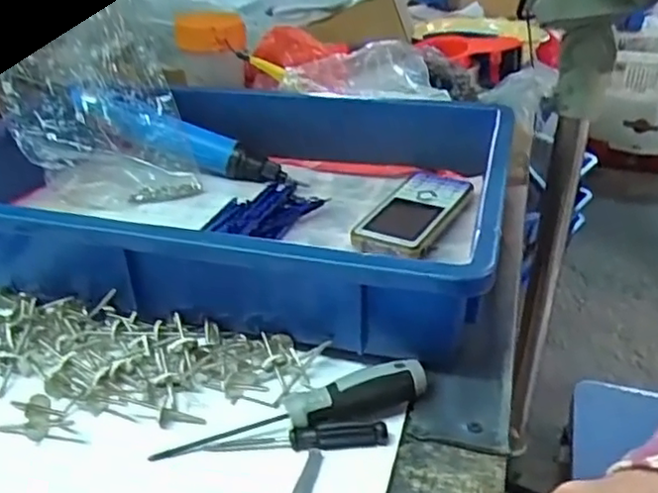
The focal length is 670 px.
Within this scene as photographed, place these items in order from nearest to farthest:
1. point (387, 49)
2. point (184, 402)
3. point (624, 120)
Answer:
point (184, 402), point (387, 49), point (624, 120)

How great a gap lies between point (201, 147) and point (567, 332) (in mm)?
1292

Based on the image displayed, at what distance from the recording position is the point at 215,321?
1.413ft

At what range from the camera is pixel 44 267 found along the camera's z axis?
45.6 cm

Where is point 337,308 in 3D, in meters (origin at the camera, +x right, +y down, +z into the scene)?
(0.005, 0.037, 0.401)

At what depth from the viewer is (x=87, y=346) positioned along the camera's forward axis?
41.0cm

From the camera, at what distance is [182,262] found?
1.290 feet

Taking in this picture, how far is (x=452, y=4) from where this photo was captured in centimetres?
164.9

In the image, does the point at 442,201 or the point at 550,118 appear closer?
the point at 442,201

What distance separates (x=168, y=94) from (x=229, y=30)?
0.386ft

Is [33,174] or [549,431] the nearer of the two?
[33,174]

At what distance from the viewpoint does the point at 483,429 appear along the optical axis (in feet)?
1.154

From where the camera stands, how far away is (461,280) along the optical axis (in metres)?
0.340

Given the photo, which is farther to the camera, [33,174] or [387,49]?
[387,49]

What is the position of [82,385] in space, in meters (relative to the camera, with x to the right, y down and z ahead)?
(-0.141, 0.080, 0.382)

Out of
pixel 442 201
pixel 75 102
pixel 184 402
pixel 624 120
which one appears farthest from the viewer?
pixel 624 120

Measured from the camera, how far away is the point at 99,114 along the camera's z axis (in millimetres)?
619

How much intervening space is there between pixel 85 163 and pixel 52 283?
0.159 meters

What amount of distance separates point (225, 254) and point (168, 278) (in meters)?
0.053

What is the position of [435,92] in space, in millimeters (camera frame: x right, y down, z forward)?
(118, -170, 736)

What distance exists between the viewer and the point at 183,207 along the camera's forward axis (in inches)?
23.25

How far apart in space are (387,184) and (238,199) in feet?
0.453
